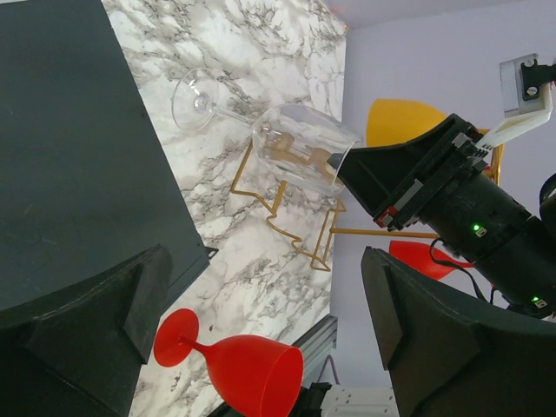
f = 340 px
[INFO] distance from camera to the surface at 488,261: 24 cm
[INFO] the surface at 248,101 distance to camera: 52 cm
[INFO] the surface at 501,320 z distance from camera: 7 cm
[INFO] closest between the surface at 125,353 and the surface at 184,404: the surface at 125,353
